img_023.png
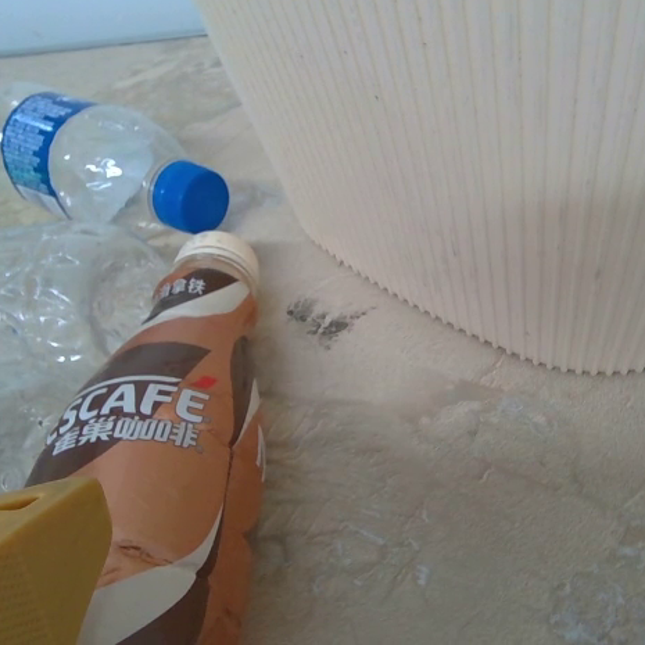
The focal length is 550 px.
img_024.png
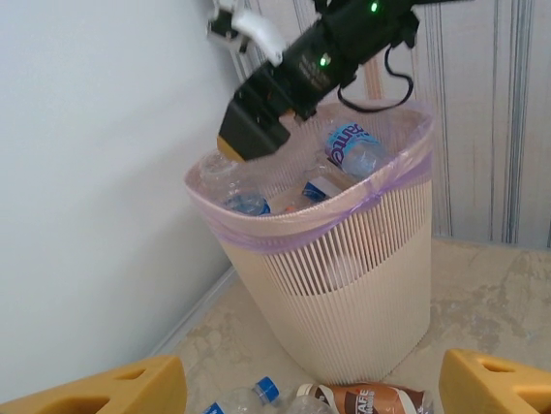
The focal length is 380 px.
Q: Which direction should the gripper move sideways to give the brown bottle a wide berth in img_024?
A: Left
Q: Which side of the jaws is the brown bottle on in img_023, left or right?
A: Left
